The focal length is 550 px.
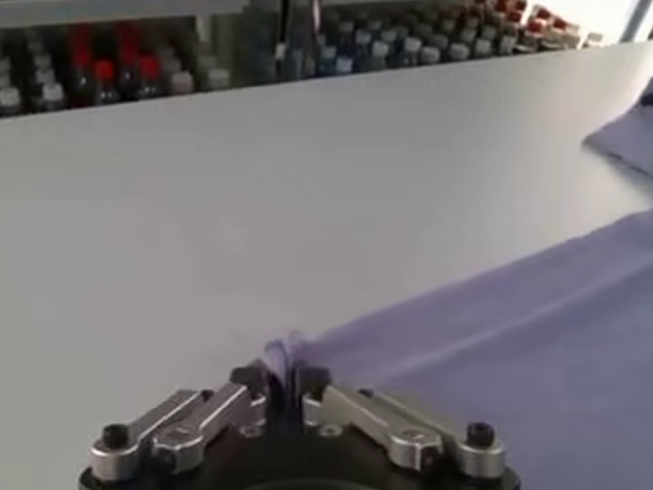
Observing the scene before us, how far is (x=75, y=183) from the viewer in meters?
0.310

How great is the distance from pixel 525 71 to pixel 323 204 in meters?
0.323

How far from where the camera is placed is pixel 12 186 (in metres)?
0.297

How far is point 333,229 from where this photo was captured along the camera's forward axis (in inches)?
12.43

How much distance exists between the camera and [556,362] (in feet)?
0.910

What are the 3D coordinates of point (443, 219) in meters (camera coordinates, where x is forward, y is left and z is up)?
(0.342, -0.068, 0.015)

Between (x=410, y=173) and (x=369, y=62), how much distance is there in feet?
2.686

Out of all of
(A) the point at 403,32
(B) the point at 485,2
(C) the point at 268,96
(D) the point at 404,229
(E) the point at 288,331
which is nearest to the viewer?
(E) the point at 288,331

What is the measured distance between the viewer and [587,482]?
247 mm

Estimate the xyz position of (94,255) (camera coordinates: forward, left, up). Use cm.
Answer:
(26.7, 11.8, -0.5)

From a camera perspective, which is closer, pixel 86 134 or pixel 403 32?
pixel 86 134

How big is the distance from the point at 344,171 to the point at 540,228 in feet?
0.402

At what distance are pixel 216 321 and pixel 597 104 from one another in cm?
42.0

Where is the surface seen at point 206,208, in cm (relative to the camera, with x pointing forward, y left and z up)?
(31.3, 7.0, 2.1)

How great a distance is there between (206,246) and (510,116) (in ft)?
0.982

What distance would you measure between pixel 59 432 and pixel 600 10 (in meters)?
1.884

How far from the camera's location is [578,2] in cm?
165.0

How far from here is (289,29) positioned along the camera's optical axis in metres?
0.884

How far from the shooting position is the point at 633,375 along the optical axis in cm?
28.1

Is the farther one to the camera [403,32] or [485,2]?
[485,2]

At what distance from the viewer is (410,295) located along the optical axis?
0.285 metres

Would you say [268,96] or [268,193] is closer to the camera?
[268,193]

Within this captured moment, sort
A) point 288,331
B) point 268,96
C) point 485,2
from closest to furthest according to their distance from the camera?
point 288,331, point 268,96, point 485,2
